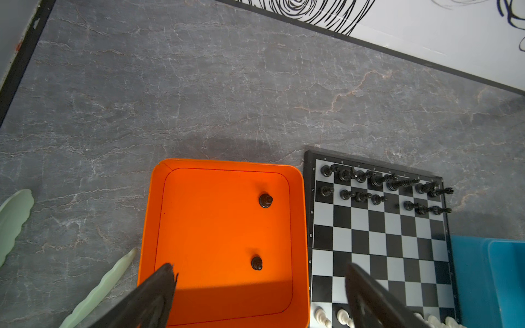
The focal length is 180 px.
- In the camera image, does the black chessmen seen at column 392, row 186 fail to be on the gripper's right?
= no
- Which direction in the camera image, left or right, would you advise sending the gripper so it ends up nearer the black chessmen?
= right
